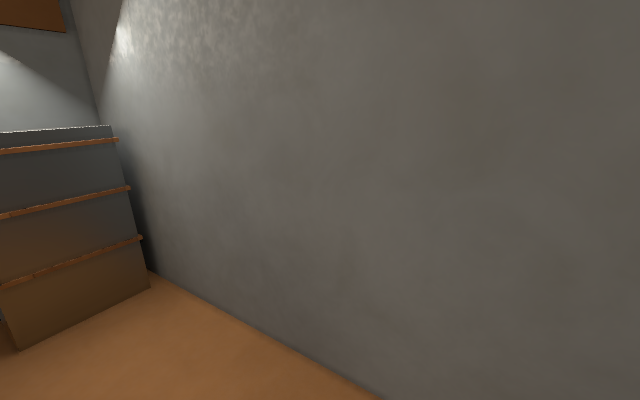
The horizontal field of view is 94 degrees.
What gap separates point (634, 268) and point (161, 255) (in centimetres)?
274.4

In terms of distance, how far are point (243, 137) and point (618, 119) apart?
1.369m

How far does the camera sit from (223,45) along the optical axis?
1417 mm

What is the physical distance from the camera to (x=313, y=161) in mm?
1297

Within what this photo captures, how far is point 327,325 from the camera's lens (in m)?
1.534

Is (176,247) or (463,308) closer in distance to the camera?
(463,308)

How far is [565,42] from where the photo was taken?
743mm

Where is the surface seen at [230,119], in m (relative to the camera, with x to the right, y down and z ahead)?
(-0.460, -0.413, 1.531)

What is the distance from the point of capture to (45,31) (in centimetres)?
210.4

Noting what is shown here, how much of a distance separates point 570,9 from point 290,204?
1.151m

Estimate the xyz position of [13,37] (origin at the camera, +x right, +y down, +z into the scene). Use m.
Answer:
(-2.038, -1.080, 1.983)

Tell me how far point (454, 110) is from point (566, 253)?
0.527 metres

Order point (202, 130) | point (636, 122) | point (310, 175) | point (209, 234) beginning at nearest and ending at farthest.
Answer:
point (636, 122) < point (310, 175) < point (202, 130) < point (209, 234)

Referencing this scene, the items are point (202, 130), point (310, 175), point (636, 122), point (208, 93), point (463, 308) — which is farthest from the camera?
point (202, 130)

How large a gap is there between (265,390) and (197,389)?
14.03 inches

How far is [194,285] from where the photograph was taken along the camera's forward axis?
7.473 feet

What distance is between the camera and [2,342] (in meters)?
1.922

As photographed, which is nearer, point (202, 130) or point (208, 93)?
point (208, 93)

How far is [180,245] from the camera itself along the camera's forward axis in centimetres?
223.1

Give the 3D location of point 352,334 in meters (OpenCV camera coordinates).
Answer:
(0.158, 0.653, 1.448)

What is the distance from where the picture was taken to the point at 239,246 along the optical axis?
1794 mm

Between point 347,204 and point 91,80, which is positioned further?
point 91,80

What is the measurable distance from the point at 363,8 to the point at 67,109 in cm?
241.9
